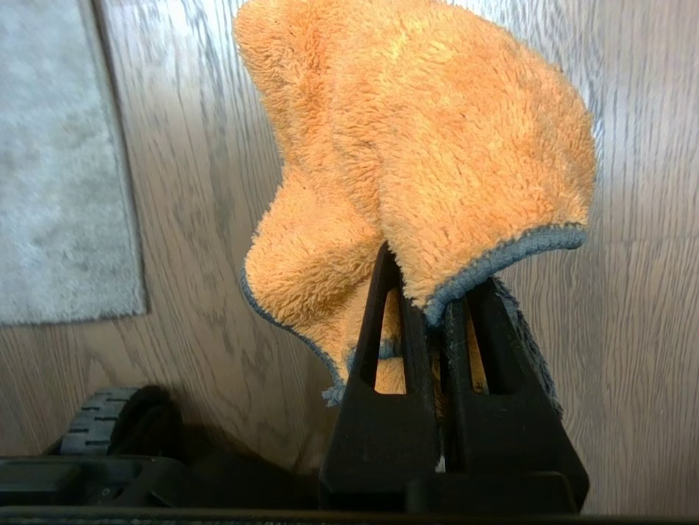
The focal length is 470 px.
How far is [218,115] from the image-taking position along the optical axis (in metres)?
0.52

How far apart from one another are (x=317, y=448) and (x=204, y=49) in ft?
1.58

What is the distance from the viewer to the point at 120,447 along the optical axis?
488 mm

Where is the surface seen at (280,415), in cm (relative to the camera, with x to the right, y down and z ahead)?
(-8.7, 18.9, 59.2)

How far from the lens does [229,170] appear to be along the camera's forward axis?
53.5cm

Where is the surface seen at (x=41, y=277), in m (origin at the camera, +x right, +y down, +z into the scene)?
(-0.359, 0.017, 0.567)

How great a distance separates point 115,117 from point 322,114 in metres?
0.47

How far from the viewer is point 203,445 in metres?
0.61

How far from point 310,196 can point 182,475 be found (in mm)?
356

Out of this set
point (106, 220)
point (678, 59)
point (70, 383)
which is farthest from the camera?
point (70, 383)

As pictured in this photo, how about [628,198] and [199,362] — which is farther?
[199,362]

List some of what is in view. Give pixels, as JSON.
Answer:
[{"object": "fluffy orange cloth", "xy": [431, 138]}]

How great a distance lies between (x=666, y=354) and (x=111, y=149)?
0.68m

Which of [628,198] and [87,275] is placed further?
[87,275]

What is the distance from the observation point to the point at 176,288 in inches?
22.56

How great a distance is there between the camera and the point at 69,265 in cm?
55.9

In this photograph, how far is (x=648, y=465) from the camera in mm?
559

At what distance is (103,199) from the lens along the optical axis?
1.789 feet
